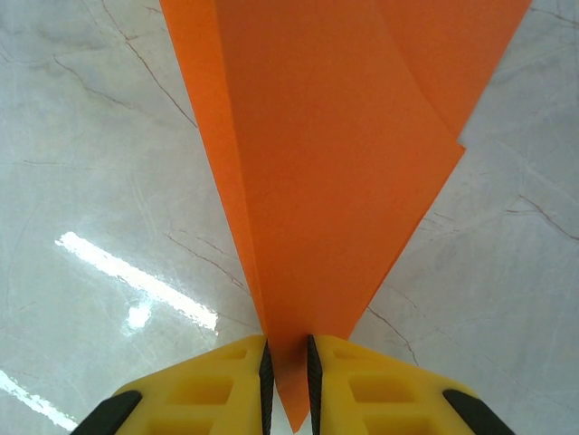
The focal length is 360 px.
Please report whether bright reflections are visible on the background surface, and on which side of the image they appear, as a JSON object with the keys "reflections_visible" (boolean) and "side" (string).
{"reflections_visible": true, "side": "left"}
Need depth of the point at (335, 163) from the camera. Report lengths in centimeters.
9.5cm
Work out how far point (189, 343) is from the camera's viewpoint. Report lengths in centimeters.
10.4cm
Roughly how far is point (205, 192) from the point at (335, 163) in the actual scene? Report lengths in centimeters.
3.7cm
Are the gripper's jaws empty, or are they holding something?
The jaws are closed around the narrow end of an orange sheet-like item.
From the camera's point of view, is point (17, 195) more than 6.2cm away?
Yes
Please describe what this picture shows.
A yellow gripper with black fingertips holds the pointed end of a folded orange sheet-like item above a pale, glossy, marble-look surface with dark veins.
